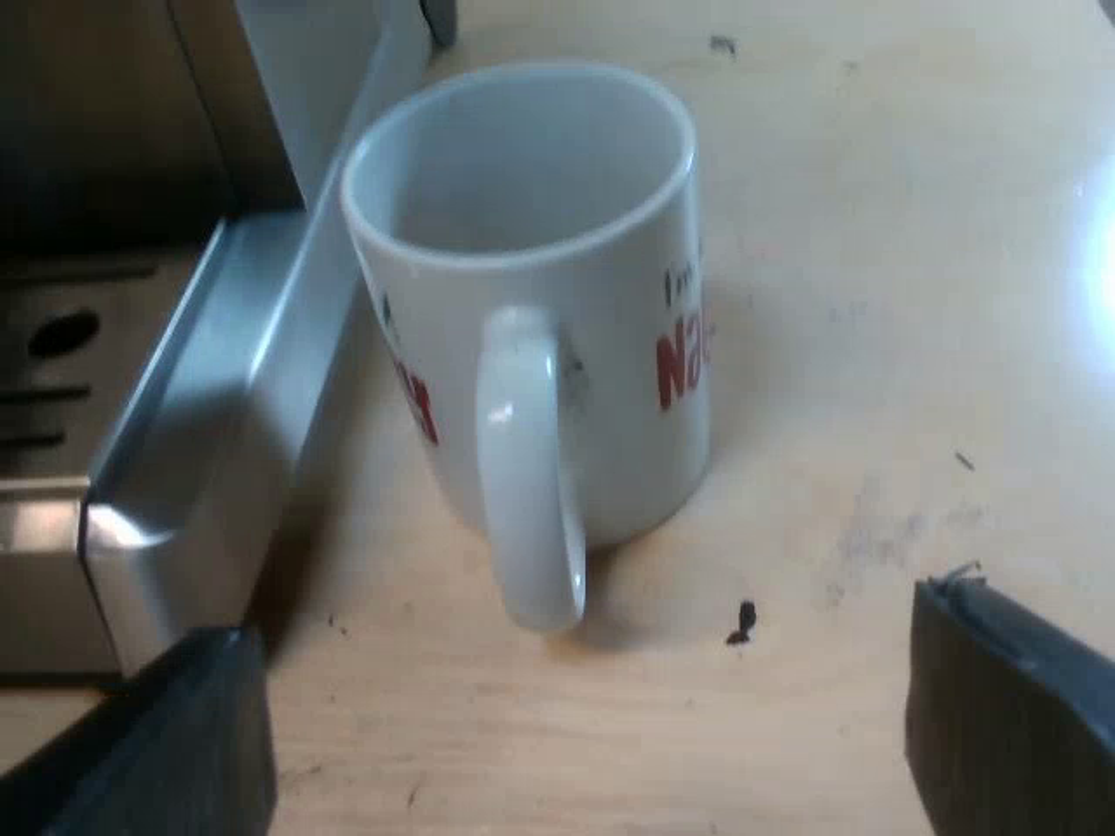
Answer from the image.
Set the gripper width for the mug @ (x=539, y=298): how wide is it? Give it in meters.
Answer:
around 0.076 m
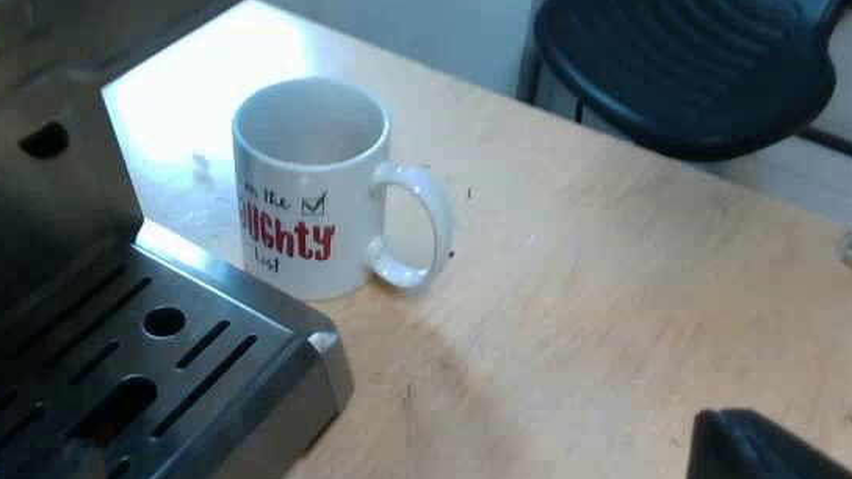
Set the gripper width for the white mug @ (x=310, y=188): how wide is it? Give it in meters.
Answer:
around 0.100 m
